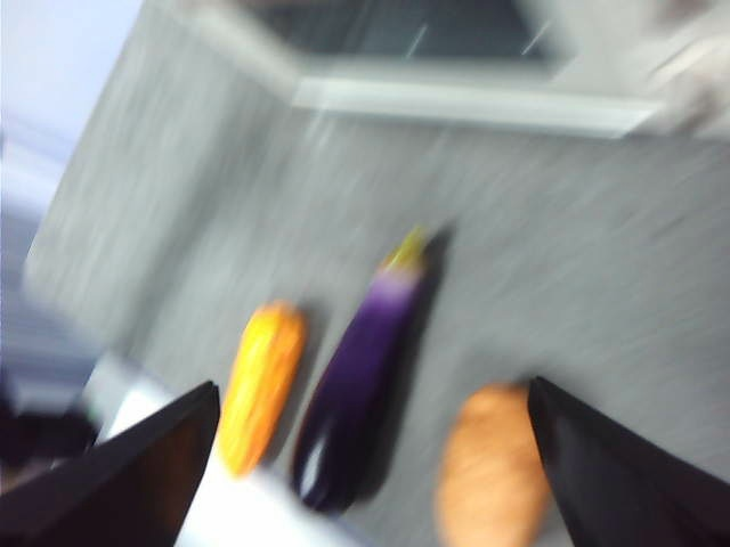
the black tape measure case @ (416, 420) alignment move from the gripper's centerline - Not visible.
